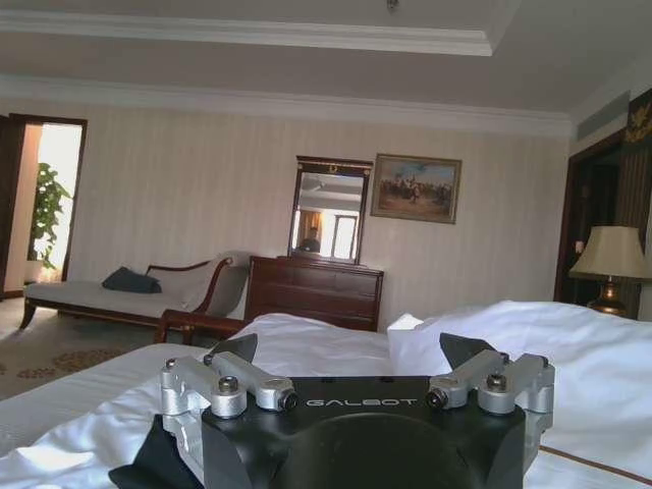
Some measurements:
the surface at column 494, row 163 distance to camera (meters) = 3.70
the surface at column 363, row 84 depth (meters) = 3.49
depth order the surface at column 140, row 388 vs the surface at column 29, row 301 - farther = surface at column 29, row 301
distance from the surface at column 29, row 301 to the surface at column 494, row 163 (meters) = 4.27
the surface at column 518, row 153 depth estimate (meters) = 3.68
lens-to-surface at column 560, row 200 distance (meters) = 3.62
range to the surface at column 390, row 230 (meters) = 3.80
